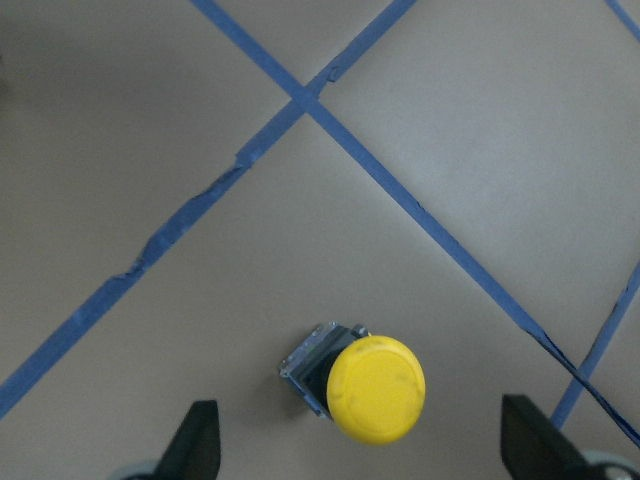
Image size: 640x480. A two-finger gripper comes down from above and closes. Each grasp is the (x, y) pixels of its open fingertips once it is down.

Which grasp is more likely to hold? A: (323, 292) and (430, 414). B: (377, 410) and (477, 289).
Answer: A

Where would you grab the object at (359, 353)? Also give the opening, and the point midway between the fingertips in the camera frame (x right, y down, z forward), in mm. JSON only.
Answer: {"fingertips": [[317, 434], [399, 318]], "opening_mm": 65, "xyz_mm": [17, 62, 215]}

